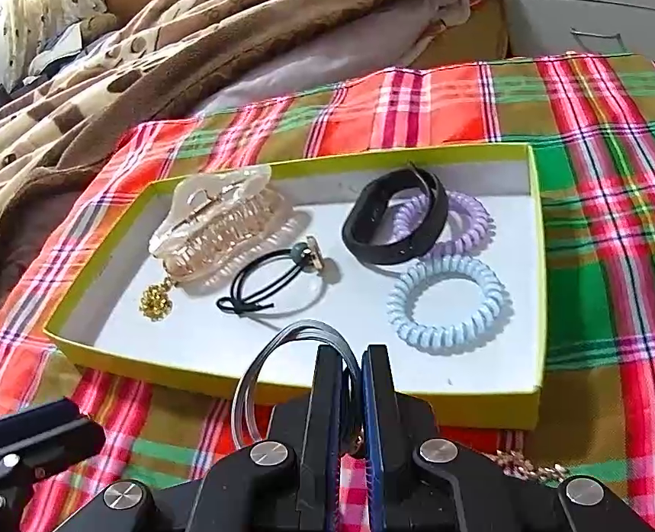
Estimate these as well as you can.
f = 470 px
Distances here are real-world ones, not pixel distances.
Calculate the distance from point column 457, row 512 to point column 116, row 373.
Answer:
From point column 457, row 512 to point column 116, row 373 it is 0.237 metres.
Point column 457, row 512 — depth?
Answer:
Point column 457, row 512 appears at a camera distance of 0.061 metres.
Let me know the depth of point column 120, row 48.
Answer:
The range from the camera to point column 120, row 48 is 1.039 metres.
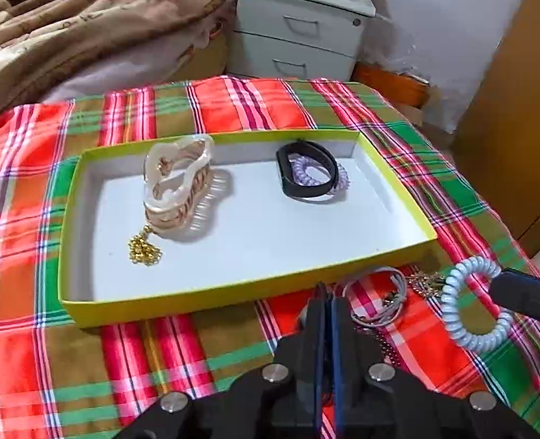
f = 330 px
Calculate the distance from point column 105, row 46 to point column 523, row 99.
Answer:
From point column 105, row 46 to point column 523, row 99 it is 1.225 metres.
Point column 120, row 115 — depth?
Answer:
Point column 120, row 115 appears at a camera distance of 0.340 metres.
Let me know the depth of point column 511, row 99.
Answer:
The range from the camera to point column 511, row 99 is 0.897 metres.
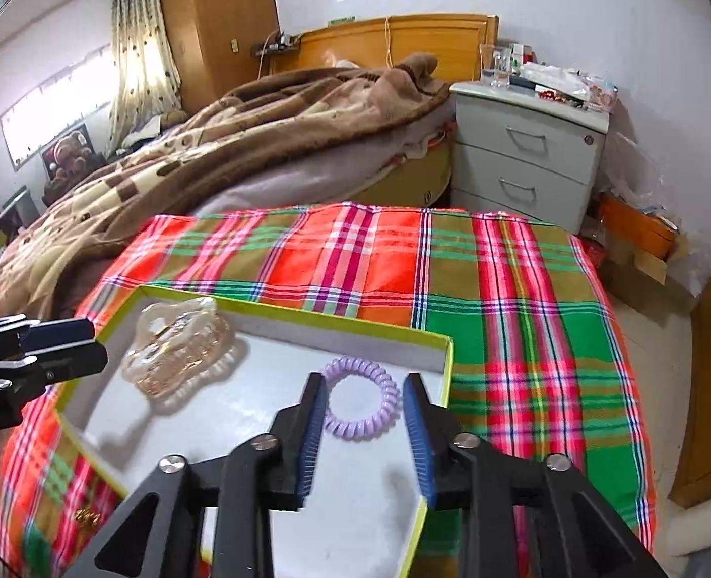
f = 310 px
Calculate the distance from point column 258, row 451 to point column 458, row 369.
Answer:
From point column 258, row 451 to point column 458, row 369 it is 0.150 metres.
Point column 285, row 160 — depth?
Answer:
Point column 285, row 160 appears at a camera distance of 0.533 metres.
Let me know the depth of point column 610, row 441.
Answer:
The range from the camera to point column 610, row 441 is 0.128 metres.
